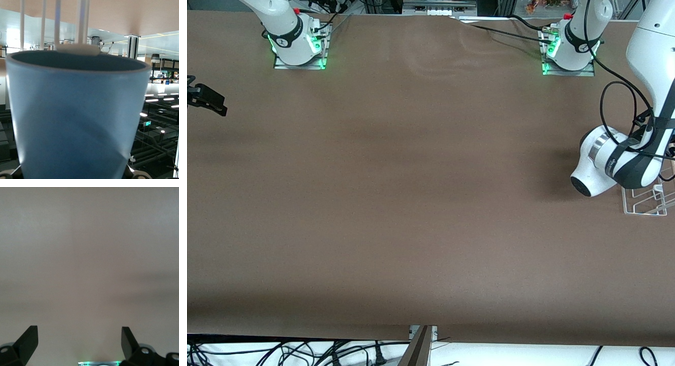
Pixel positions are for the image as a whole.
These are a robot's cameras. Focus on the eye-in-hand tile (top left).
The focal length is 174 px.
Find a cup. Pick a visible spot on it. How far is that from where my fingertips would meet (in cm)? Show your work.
Where the fingertips would meet: pixel (76, 157), depth ≈ 16.4 cm
Cup: pixel (78, 125), depth ≈ 8.3 cm
Forward = object depth - fingertip depth = 8.3 - 16.4 = -8.1 cm
Right of the fingertips ≈ 0.6 cm
Down from the fingertips ≈ -4.6 cm
Total distance = √(forward² + right² + down²) = √((-8.1)² + 0.6² + (-4.6)²) = 9.3 cm
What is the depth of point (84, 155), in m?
0.090
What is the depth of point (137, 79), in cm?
8.3
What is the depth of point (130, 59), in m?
0.119
